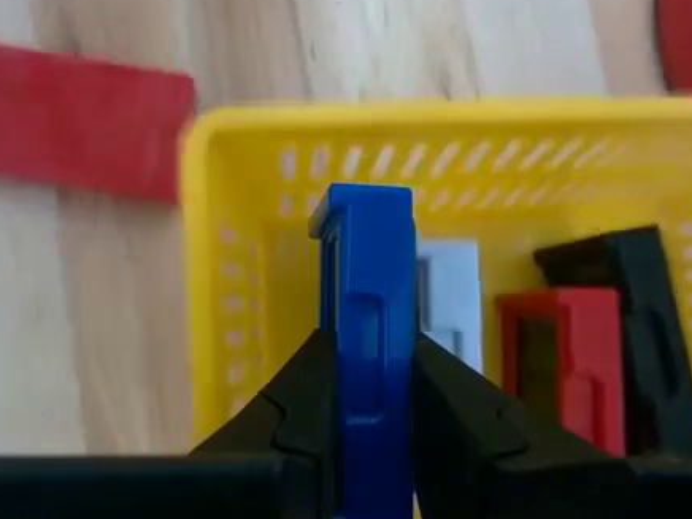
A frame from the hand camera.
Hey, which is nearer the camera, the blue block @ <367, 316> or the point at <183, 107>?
blue block @ <367, 316>
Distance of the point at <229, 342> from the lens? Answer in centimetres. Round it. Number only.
10
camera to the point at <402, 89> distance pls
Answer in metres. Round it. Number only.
0.16
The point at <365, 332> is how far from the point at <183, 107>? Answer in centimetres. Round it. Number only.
8
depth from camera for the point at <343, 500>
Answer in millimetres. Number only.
86
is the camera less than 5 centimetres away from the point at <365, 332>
no
